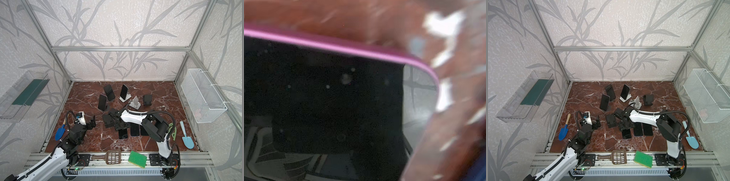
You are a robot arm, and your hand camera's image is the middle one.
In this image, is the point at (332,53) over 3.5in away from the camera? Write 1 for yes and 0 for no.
0
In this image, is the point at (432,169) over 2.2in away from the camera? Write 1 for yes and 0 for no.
1
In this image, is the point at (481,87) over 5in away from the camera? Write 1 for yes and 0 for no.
0
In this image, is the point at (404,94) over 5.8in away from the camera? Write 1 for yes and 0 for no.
0
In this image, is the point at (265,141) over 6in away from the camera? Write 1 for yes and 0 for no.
0
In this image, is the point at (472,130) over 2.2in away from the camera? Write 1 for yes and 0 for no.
1
